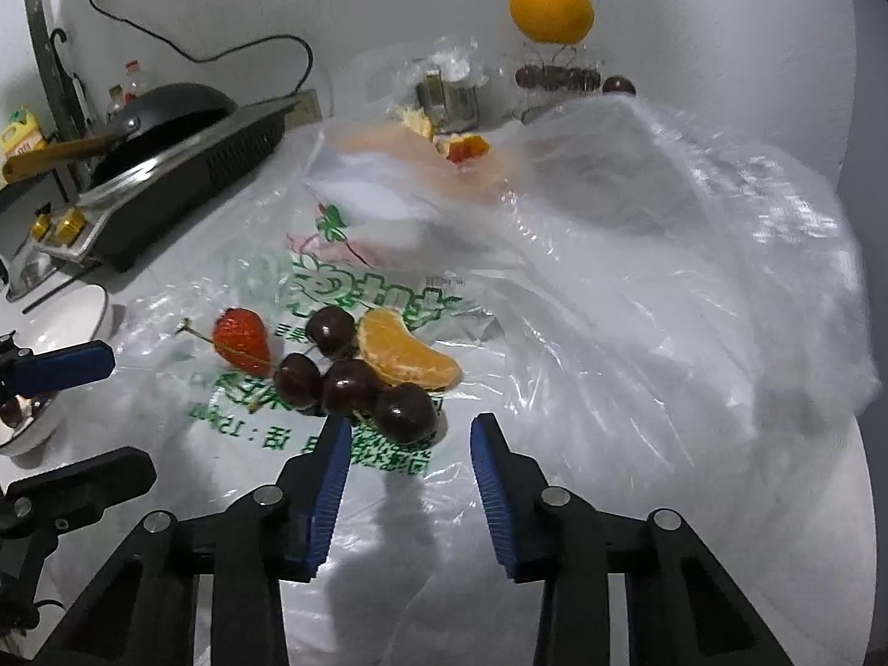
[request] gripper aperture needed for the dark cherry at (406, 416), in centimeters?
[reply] 2.6 cm wide.
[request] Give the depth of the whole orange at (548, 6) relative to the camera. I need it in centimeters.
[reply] About 27.6 cm from the camera.
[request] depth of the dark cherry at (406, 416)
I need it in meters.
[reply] About 0.154 m from the camera.
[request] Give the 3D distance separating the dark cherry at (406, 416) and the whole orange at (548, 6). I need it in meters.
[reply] My estimate is 0.410 m.
